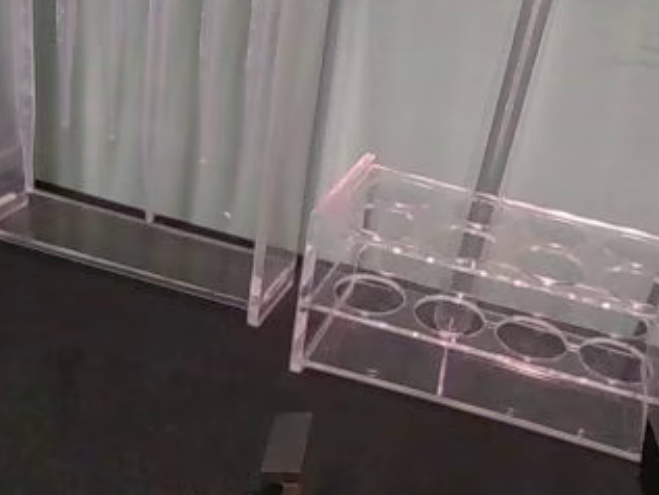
additional distance the spot at pixel (x=339, y=111) beyond the spot at pixel (x=115, y=392): 2.9 inches
nearer the camera, the spot at pixel (x=152, y=402) or the spot at pixel (x=134, y=142): the spot at pixel (x=152, y=402)
depth at the spot at pixel (x=387, y=300): 15.4 inches
camera depth of the spot at pixel (x=53, y=177): 18.8 inches
the spot at pixel (x=96, y=240) depth (from camera): 16.6 inches
Euclidean the spot at pixel (x=115, y=392)–the spot at pixel (x=152, y=402): 0.6 inches
